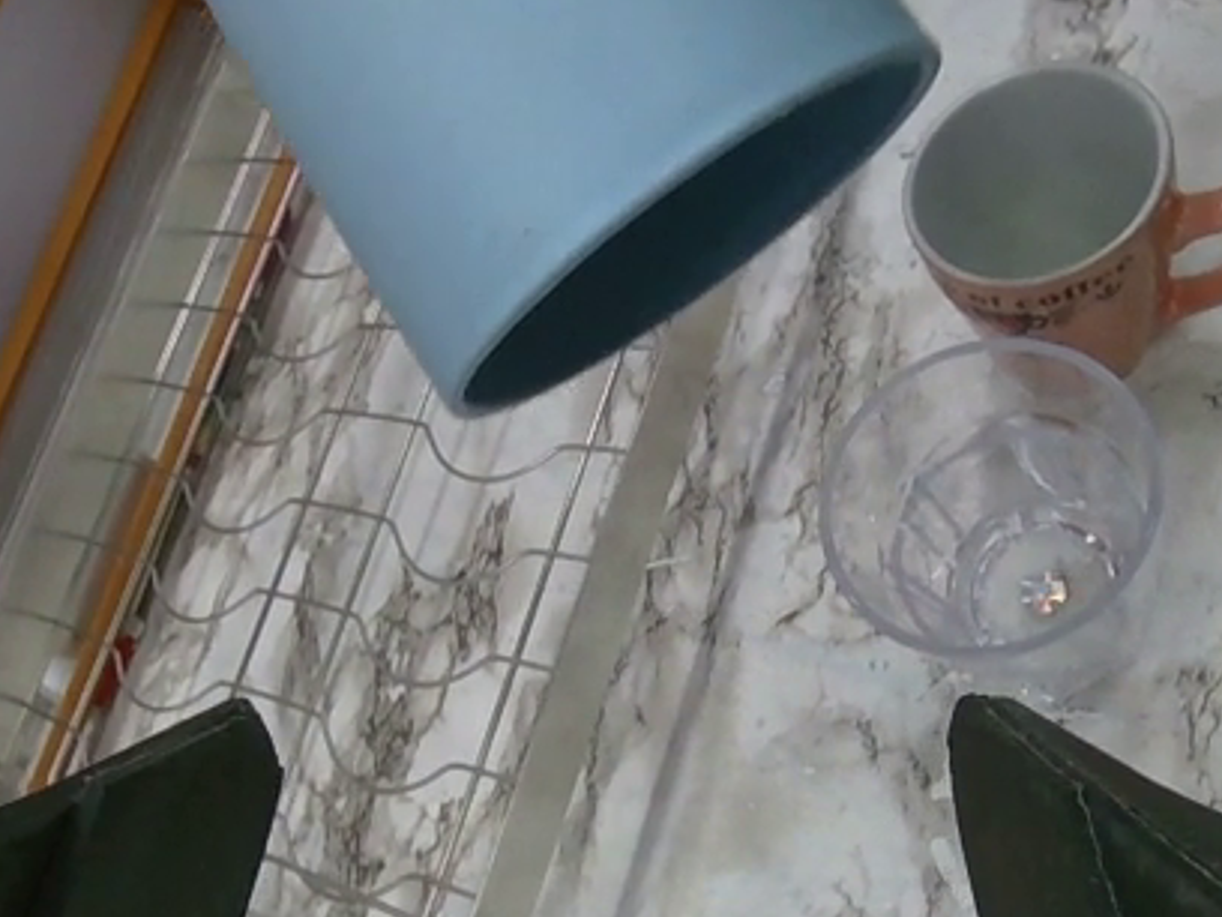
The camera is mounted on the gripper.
- For someone standing behind the camera and looking the same way, is the orange mug to their left or right?
- right
- Which sideways nudge to the orange mug is the risky one with the light blue cup nearby, right or left from the camera's view?
- left
- Making a collage where they overlap and the real depth order is kept, which of the orange mug or the light blue cup goes in front?
- the light blue cup
- Were the dish rack seen at (x=327, y=549) exchanged with an item placed at the very middle of the picture, in which direction, right or left, would the item be carried?
- left
- If a radar at the camera scanned the scene, which of the orange mug or the light blue cup would give the longer echo delay?
- the orange mug
